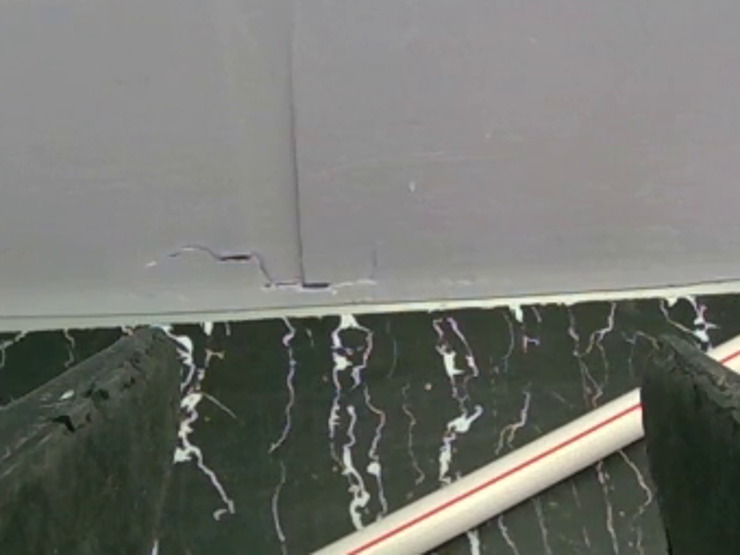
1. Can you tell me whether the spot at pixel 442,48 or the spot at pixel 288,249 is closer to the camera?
spot at pixel 442,48
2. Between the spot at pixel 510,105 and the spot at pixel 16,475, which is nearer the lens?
spot at pixel 16,475
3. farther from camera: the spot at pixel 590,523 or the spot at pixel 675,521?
spot at pixel 590,523
